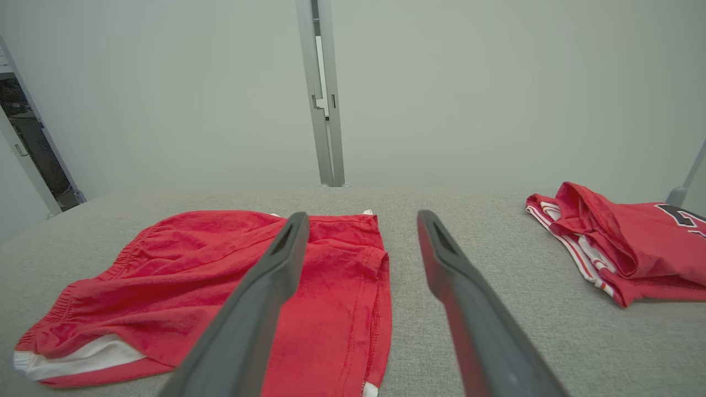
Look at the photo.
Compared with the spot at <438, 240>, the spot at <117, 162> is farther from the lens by 84.5 centimeters.
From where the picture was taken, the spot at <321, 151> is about 80.9 centimeters away.
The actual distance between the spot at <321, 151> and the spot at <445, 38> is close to 42.9 centimeters.
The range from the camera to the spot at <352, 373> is 20.2 centimeters.
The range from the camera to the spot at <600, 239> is 28.2 centimeters.
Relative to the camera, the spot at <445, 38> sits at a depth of 63.5 centimeters.
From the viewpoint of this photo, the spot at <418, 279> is 28.2 centimeters away.
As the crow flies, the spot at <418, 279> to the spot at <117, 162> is 112.8 centimeters.
